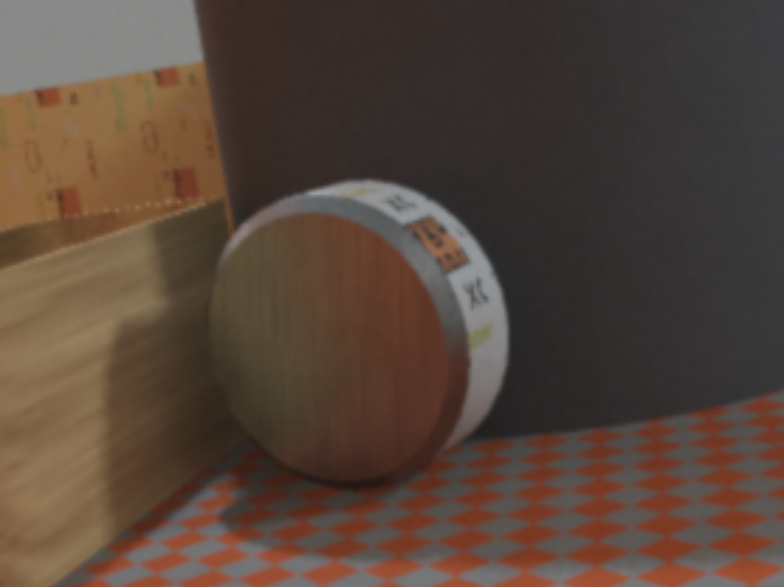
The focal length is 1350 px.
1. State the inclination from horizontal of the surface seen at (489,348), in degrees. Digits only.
82
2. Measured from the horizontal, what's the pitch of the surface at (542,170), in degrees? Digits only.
90
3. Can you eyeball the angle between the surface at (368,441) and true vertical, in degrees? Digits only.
0
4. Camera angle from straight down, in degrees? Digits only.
81
